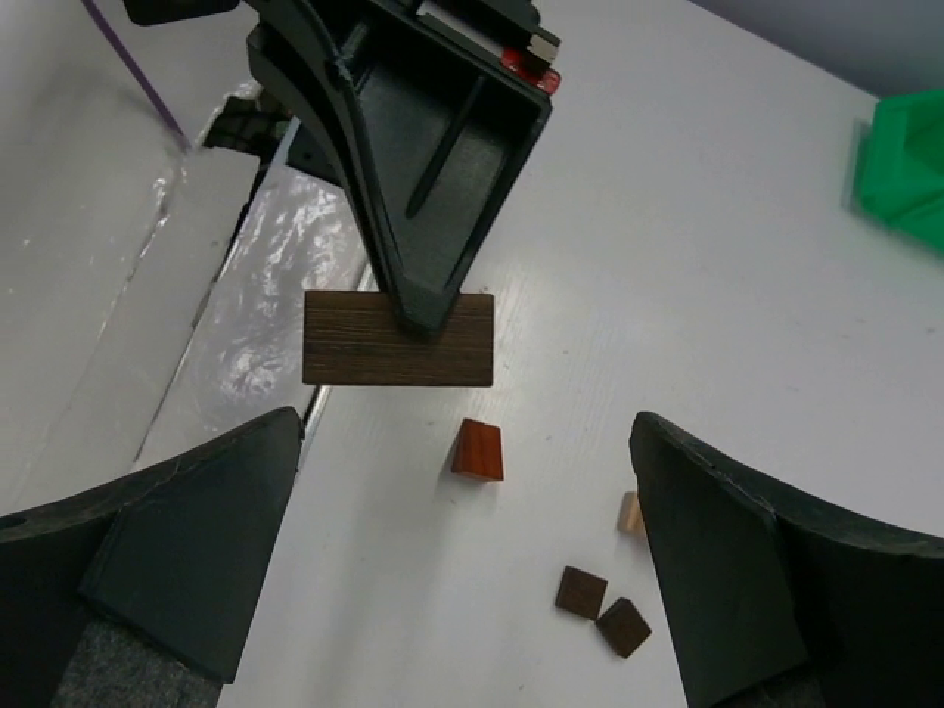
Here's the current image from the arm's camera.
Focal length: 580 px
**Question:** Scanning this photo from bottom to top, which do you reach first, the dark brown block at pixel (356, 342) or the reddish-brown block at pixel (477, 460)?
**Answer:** The reddish-brown block.

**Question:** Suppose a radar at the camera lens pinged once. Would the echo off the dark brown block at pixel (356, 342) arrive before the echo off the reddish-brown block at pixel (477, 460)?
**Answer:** Yes.

